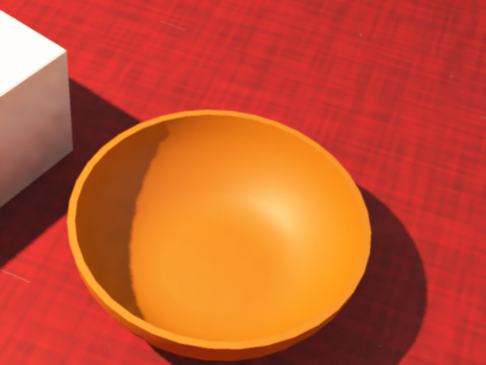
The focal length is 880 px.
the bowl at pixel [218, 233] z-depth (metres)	0.404
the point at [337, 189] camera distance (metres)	0.392
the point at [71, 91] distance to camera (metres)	0.461
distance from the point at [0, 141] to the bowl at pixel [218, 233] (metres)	0.105
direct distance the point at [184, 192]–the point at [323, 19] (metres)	0.167
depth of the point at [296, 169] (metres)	0.407
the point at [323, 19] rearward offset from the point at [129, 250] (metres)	0.133
